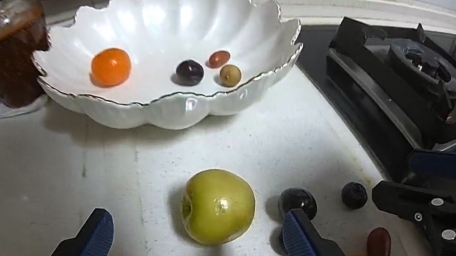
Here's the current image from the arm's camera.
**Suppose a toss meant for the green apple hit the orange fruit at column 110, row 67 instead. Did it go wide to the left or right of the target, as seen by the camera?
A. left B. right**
A

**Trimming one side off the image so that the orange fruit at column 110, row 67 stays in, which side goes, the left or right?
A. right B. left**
A

